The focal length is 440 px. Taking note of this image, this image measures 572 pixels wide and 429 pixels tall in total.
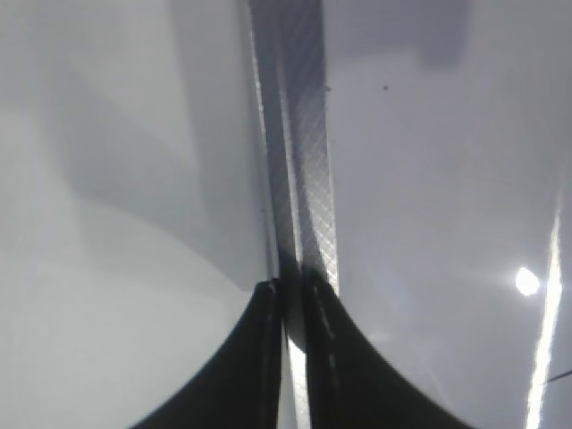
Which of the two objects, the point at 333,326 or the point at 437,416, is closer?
the point at 437,416

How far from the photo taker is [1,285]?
0.488ft

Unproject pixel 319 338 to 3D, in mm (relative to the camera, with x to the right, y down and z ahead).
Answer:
(7, 29, 92)

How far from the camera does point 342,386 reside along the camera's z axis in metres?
0.073

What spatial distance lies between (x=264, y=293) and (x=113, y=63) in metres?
0.081

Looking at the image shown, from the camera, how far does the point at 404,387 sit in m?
0.072

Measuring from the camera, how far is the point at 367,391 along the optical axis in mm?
71

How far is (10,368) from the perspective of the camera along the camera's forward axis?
0.528 feet

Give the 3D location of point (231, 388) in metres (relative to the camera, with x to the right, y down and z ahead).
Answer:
(-0.009, 0.030, 0.071)

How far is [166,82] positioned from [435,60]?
0.080 m

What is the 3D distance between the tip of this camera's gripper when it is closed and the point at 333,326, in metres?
0.030

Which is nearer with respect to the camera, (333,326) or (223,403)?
(223,403)

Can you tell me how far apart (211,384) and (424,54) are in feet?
0.338

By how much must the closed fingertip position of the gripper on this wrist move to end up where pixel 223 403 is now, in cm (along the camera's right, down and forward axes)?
(-1.2, -0.5, -5.3)

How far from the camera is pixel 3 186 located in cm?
13.7

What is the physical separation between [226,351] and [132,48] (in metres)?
0.093

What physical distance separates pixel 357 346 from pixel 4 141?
0.119 meters

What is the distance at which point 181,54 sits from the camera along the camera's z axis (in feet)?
0.434

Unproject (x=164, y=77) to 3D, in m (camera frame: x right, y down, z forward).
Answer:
(-0.037, -0.037, 0.134)

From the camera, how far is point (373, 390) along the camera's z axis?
72 millimetres

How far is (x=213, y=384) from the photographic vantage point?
0.237 feet

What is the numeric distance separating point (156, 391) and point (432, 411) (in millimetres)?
138
